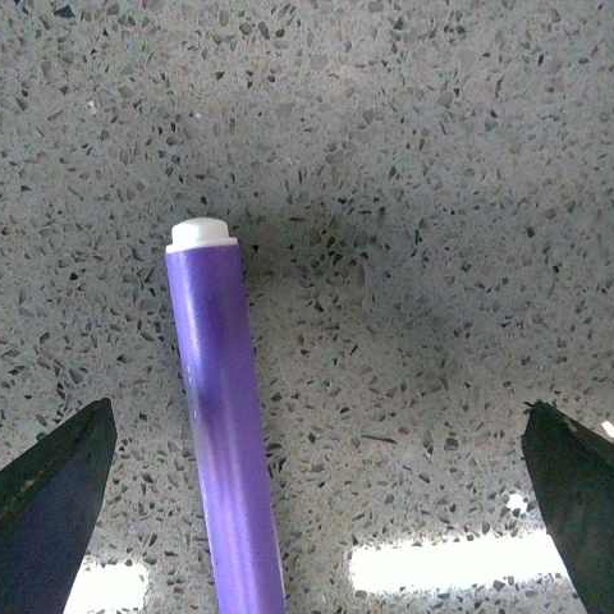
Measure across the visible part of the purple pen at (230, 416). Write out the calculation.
Real size ≈ 1.5 cm
Opposite edges: (190, 422), (260, 413)
Apparent size = √((260 - 190)² + (422 - 413)²) = 71 px
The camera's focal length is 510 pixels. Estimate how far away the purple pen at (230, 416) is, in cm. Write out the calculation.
Depth = focal length · real size / apparent size = 510 · 1.5 / 71 = 10.8 cm
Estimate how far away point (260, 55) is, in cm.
11.0
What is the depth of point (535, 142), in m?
0.114
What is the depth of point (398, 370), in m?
0.118
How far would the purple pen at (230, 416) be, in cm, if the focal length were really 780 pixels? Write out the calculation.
Depth = focal length · real size / apparent size = 780 · 1.5 / 71 = 16.5 cm
